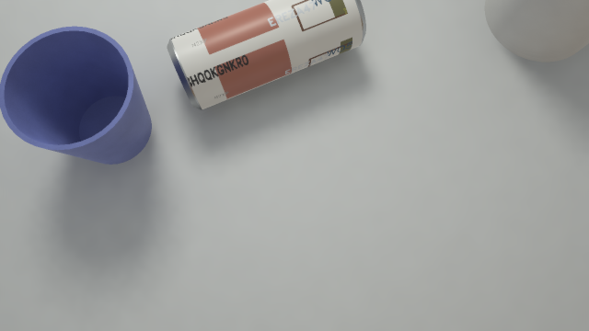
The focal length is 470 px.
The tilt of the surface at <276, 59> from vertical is 34°.
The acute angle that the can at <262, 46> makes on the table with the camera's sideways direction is 24°.
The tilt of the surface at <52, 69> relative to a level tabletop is 81°.
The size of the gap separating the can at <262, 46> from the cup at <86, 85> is 1.0 inches.
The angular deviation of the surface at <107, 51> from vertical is 9°.
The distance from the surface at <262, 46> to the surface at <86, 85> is 5.1 inches.
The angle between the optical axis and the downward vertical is 15°.
